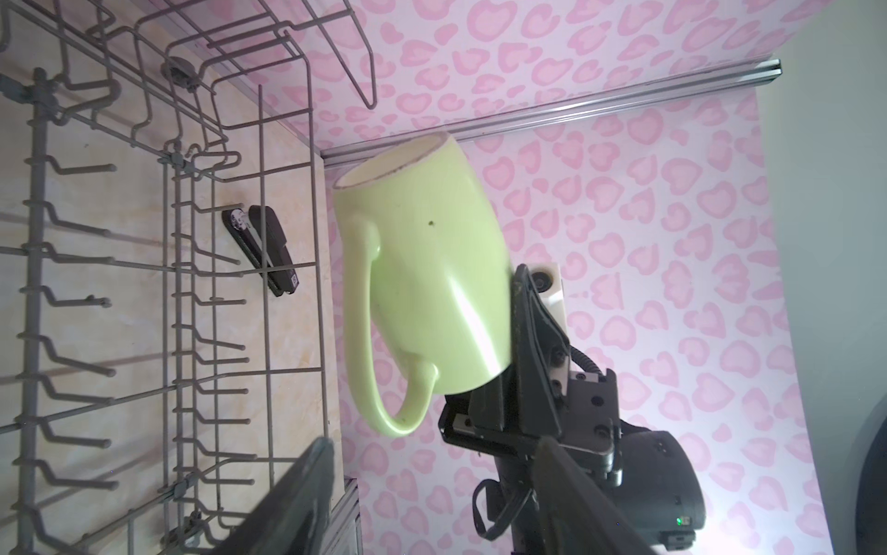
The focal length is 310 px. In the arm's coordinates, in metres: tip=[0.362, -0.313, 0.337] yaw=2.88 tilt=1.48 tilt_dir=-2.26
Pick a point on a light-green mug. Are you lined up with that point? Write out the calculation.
Light-green mug: pixel (423, 241)
Going straight down, the gripper lands: left of the image
Gap right in the image ≈ -0.017 m (as if seen from straight overhead; perspective puts the point's pixel right of the landing spot)
Gap up in the image ≈ 0.068 m
Image right, in the arm's axes = (cos(yaw), sin(yaw)) = (cos(2.88), sin(2.88)) = (-0.966, 0.259)
Image up, in the arm's axes = (-sin(yaw), cos(yaw)) = (-0.259, -0.966)
Move = gap right × image right + gap up × image up = -0.017 × (-0.966, 0.259) + 0.068 × (-0.259, -0.966) = (-0.001, -0.070) m
New position = tip + move = (0.362, -0.313) + (-0.001, -0.070) = (0.361, -0.383) m
Length of the move = √((-0.001)² + (-0.070)²) = 0.070 m
Lined up (within 0.02 m)? 0.070 ≥ 0.02, so no
